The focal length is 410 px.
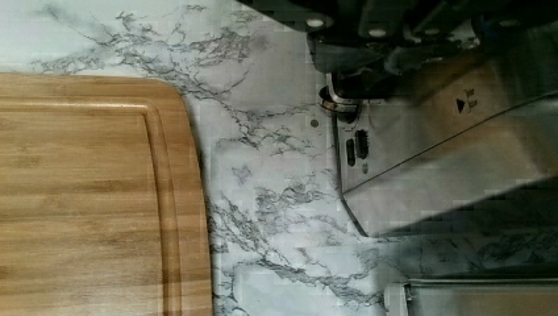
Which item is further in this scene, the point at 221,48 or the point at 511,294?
the point at 221,48

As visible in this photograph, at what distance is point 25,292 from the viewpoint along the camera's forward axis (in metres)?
0.21

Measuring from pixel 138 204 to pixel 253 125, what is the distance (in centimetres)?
9.2

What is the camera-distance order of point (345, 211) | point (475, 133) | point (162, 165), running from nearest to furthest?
point (475, 133) → point (162, 165) → point (345, 211)

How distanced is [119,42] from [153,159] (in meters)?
0.09

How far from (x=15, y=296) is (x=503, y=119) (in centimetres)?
23.5

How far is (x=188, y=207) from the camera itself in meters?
0.24

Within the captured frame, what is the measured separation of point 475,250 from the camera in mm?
289

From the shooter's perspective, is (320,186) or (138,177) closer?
(138,177)

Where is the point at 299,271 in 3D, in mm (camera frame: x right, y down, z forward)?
(9, 75, 258)

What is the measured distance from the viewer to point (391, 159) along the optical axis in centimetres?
19.5

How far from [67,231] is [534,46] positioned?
228 millimetres

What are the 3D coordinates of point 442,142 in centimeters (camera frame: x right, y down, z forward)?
(6.2, -0.4, 15.9)

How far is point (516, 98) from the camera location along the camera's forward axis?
0.424 ft

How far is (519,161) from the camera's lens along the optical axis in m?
0.14

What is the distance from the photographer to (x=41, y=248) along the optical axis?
213mm

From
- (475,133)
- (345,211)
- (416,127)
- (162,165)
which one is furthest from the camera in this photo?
(345,211)

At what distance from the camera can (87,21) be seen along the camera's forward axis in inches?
10.83

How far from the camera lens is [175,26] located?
0.945ft

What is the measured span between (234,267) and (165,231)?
49 mm

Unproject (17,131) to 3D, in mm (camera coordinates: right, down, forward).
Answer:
(-149, -13, 227)

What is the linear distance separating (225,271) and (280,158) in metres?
0.08

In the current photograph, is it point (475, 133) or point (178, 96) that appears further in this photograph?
point (178, 96)
